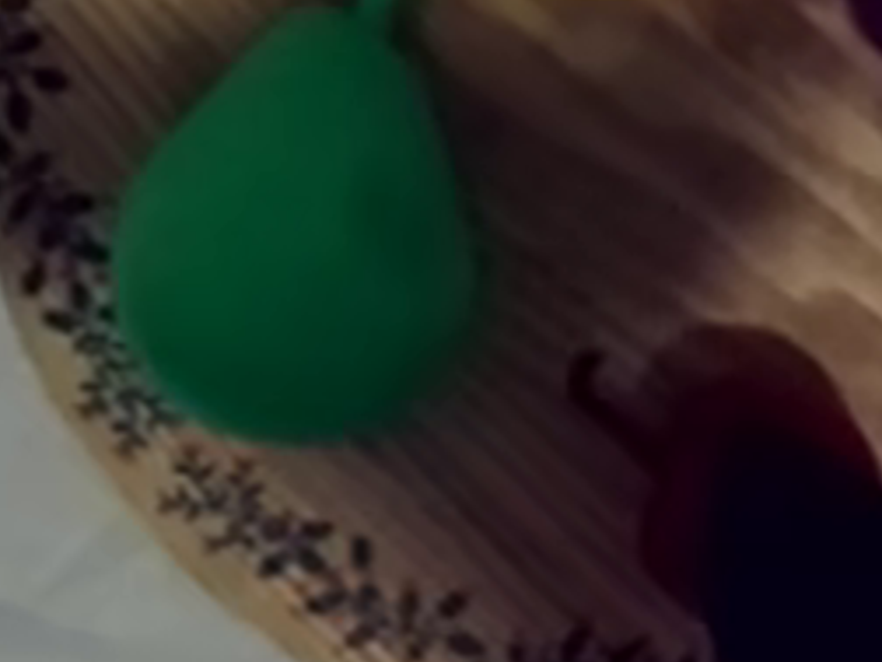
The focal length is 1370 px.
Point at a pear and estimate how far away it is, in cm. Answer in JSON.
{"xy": [299, 281], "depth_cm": 22.4}
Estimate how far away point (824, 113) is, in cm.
25.3
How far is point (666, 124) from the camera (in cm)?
26.0
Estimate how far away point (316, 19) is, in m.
0.252
